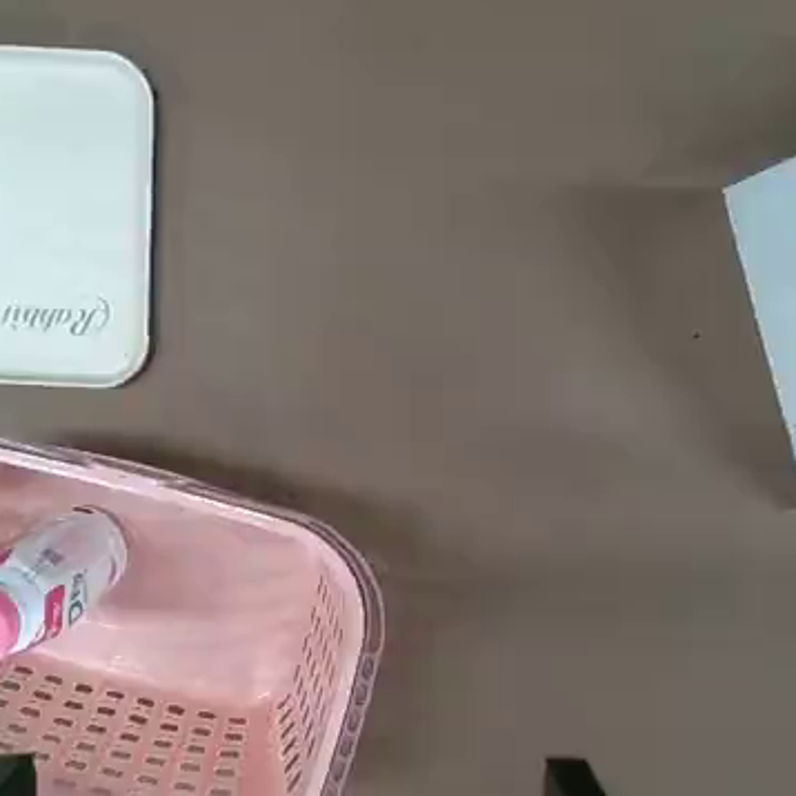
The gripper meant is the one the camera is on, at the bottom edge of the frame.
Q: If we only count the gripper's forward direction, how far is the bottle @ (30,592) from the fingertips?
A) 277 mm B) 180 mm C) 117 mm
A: A
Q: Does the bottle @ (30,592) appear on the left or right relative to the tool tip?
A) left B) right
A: A
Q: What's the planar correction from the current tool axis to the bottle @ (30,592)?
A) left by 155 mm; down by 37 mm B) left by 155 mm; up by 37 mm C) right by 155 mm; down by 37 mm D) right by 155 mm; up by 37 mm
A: A
